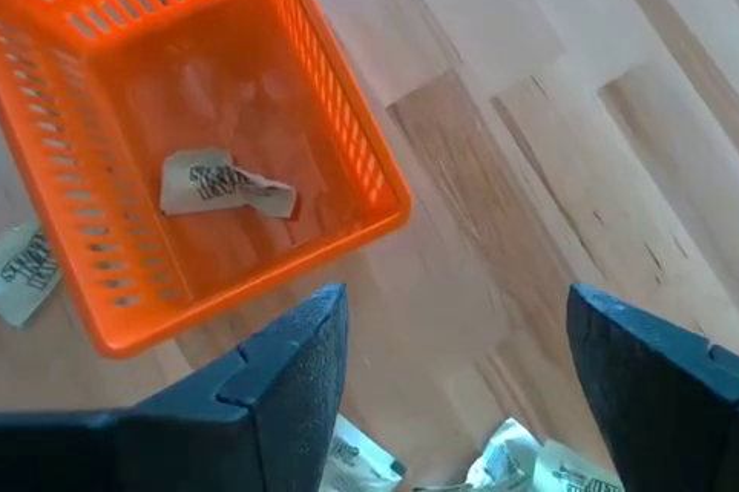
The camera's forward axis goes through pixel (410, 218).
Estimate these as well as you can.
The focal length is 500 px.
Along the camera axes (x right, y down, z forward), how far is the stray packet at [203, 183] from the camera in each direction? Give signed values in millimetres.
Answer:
(-93, -16, 216)
